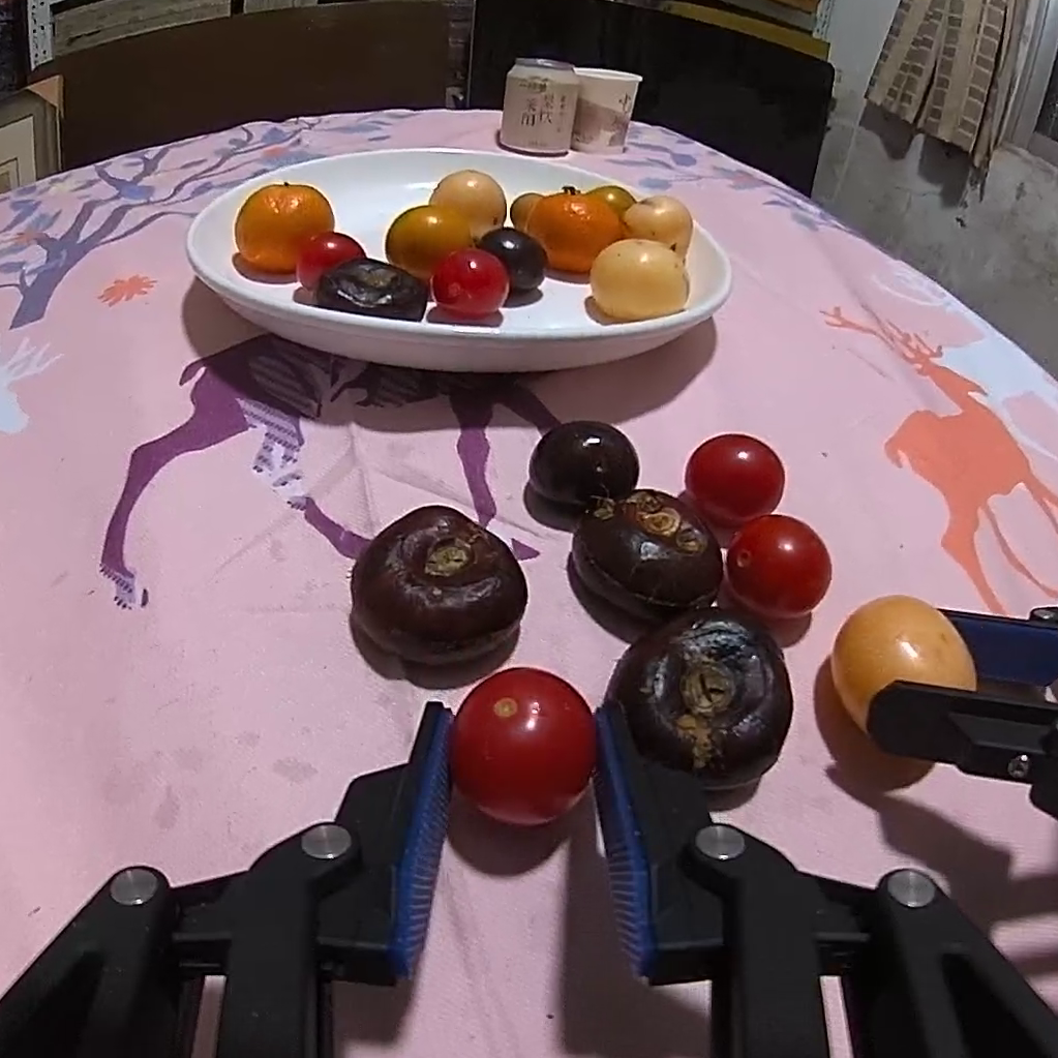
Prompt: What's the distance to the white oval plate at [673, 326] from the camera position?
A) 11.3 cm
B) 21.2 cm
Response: B

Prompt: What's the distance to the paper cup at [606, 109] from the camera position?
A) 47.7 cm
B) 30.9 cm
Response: A

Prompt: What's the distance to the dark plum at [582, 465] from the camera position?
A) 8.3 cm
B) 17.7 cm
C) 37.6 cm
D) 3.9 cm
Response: B

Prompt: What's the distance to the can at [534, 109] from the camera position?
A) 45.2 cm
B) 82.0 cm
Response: A

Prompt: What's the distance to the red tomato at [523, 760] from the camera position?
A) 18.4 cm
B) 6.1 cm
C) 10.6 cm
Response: C

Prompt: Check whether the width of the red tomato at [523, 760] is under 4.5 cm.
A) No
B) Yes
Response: B

